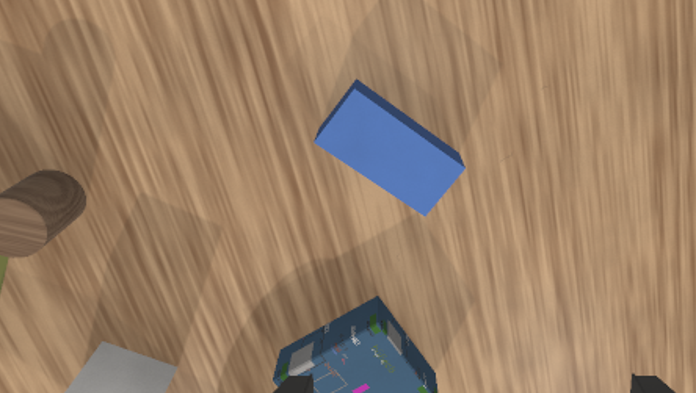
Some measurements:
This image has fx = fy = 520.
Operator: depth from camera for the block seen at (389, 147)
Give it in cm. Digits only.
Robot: 23.7
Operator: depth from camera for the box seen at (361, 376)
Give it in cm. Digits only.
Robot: 28.9
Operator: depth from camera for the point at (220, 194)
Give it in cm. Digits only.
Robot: 27.5
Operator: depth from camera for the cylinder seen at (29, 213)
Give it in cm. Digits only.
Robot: 24.7
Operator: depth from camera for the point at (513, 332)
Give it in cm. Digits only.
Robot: 30.4
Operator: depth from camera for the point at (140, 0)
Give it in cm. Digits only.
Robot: 23.7
